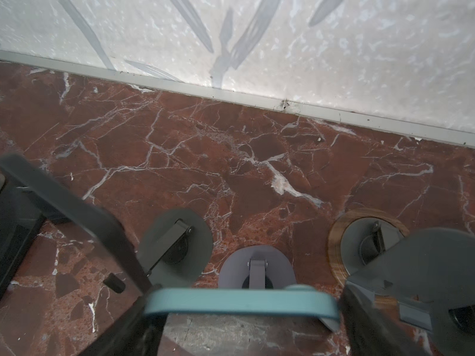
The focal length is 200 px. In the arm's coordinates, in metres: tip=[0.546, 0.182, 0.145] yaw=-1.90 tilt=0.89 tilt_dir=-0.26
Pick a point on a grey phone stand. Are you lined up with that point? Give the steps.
Grey phone stand: pixel (256, 268)
Going straight down, the gripper lands at: (248, 294)
Gap right in the picture ≈ 0.000 m
Gap up in the picture ≈ 0.014 m
Picture right, in the arm's axes = (cos(yaw), sin(yaw)) = (cos(-1.90), sin(-1.90)) = (-0.323, -0.946)
Picture up, in the arm's axes = (-sin(yaw), cos(yaw)) = (0.946, -0.323)
Move = gap right × picture right + gap up × picture up = 0.000 × (-0.323, -0.946) + 0.014 × (0.946, -0.323) = (0.013, -0.005) m
Target = tip + move = (0.546, 0.182) + (0.013, -0.005) = (0.559, 0.177) m
Length of the move = √(0.013² + (-0.005)²) = 0.014 m
Lined up (within 0.02 m)? 0.014 < 0.02, so yes
